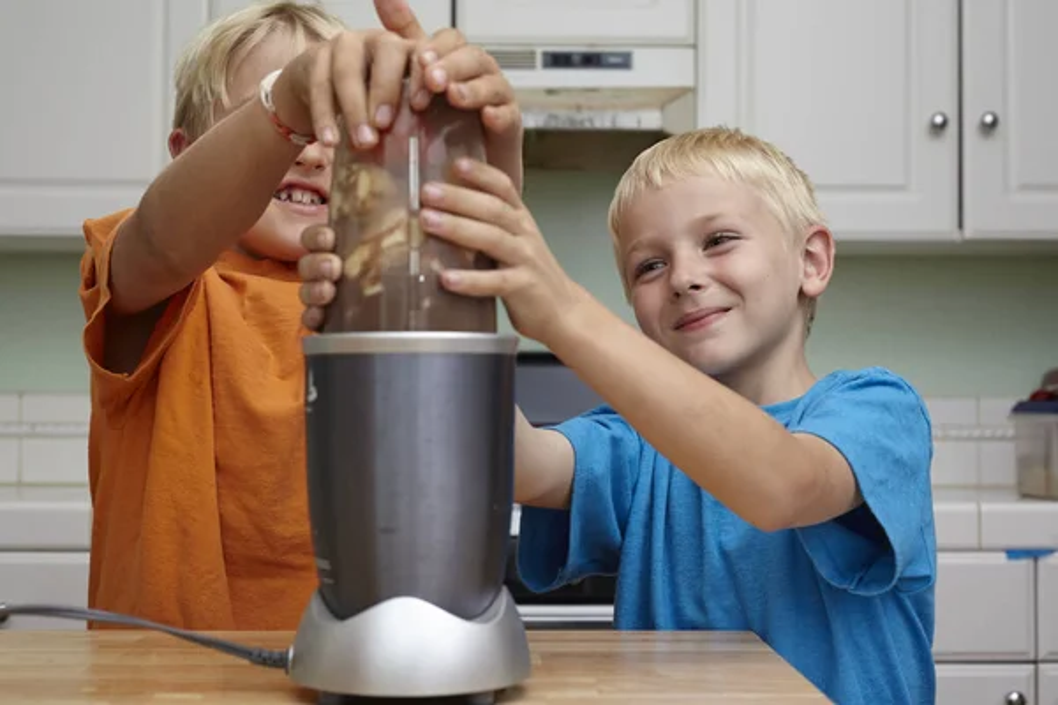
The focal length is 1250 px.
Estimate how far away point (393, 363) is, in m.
0.572
